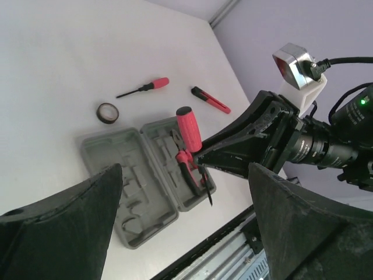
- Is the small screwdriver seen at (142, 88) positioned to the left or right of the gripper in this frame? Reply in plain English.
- Left, judging by the image.
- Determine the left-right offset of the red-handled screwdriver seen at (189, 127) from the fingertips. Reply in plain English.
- I'd say 0.4 centimetres to the right.
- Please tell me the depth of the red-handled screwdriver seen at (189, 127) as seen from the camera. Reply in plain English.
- That's 25.5 centimetres.
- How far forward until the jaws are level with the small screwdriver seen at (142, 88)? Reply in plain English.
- 35.7 centimetres along the approach axis.
